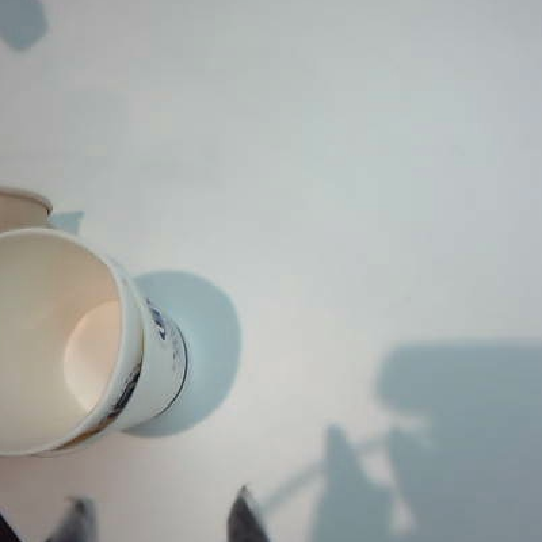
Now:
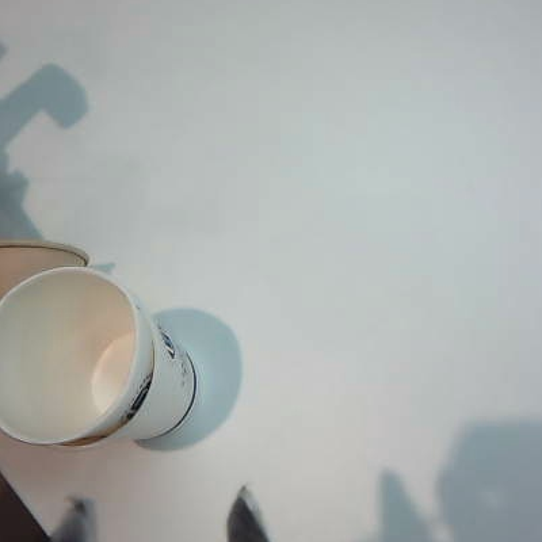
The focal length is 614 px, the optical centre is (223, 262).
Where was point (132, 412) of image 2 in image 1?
[117, 410]
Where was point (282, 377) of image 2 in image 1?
[288, 350]
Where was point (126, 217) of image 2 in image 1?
[98, 161]
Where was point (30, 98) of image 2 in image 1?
out of view
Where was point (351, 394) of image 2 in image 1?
[370, 370]
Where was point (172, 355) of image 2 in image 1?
[163, 335]
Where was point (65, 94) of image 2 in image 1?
[18, 9]
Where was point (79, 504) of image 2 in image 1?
on the gripper
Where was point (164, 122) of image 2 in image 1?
[141, 45]
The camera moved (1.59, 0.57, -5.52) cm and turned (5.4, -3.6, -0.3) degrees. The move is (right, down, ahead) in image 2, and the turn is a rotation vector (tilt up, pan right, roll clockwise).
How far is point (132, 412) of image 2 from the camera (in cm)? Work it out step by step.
Same point in image 1: (117, 410)
Lens distortion: small
With the camera's turn undone = (117, 410) rotated by (-5.4, 3.6, 0.3) degrees = (153, 471)
Disparity in y = 471 - 412 = 59 px
Pixels from centre = 471 - 262 = 209 px
Depth = (focal length * move down - pixels from centre * move ahead) / disparity = (614 * 0.57 - 209 * (-5.52)) / 59 = (349.98 - (-1153.68)) / 59 = 1503.66 / 59 = 25.5 cm
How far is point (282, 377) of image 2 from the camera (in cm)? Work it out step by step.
Same point in image 1: (288, 350)
Lens distortion: small
With the camera's turn undone = (288, 350) rotated by (-5.4, 3.6, 0.3) degrees = (328, 412)
Disparity in x = 328 - 282 = 46 px
Pixels from centre = 328 - 223 = 105 px
Depth = (focal length * move right - pixels from centre * move ahead) / disparity = (614 * 1.59 - 105 * (-5.52)) / 46 = (976.26 - (-579.6)) / 46 = 1555.86 / 46 = 33.8 cm
